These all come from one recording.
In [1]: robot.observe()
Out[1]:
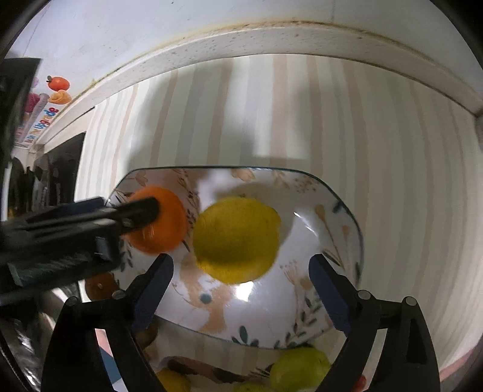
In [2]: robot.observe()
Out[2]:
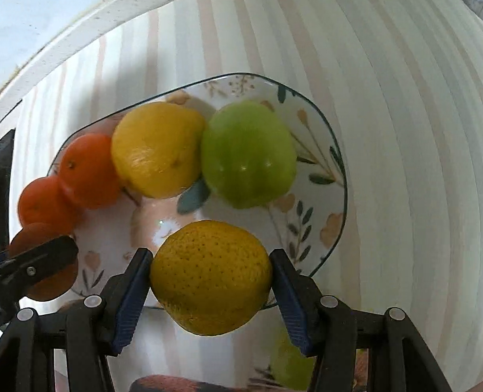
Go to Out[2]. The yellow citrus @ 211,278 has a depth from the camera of 8.8 cm.
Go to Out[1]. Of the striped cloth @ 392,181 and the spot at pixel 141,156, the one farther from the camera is the spot at pixel 141,156.
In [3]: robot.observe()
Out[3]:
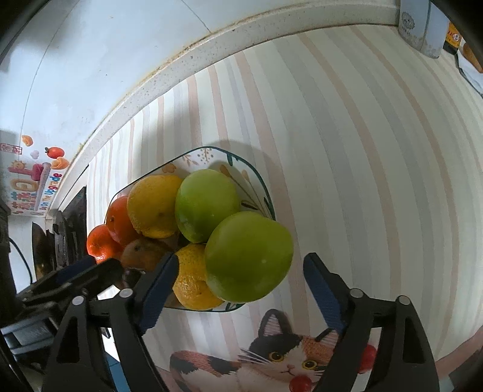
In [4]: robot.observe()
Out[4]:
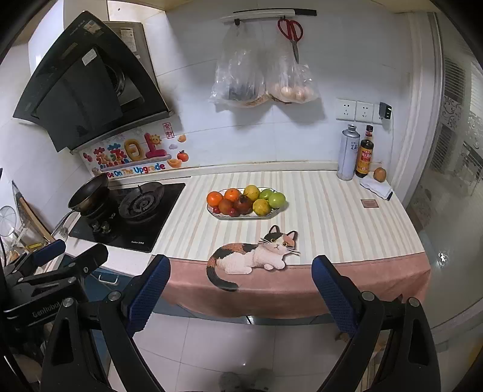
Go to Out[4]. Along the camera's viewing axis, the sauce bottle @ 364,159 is 66.1 cm out.
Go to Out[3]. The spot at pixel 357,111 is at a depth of 13.9 cm.
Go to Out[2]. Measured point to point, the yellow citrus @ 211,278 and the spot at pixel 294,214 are 8.4 cm apart.
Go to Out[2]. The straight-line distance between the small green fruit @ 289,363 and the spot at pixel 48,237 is 16.8 cm.
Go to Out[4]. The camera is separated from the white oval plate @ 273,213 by 66.0 cm.
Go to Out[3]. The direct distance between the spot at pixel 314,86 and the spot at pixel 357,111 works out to 5.4 cm.
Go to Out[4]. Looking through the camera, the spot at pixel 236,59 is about 45.3 cm away.
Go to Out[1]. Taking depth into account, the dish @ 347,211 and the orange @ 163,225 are 14.2 cm apart.
